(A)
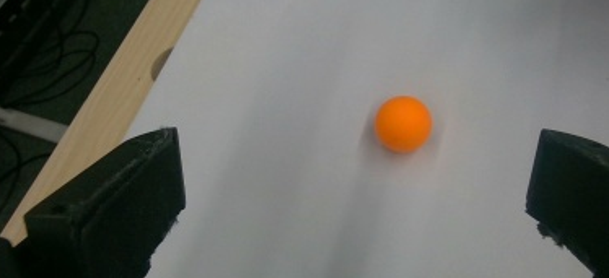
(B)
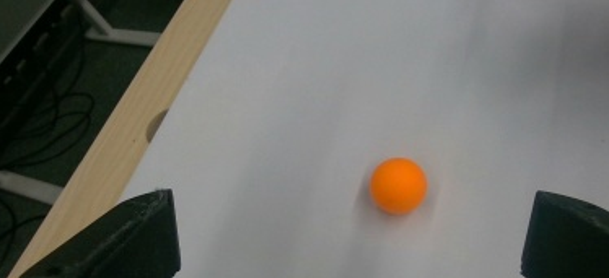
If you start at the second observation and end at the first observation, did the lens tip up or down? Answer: Down
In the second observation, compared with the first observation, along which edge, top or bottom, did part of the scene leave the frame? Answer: Bottom
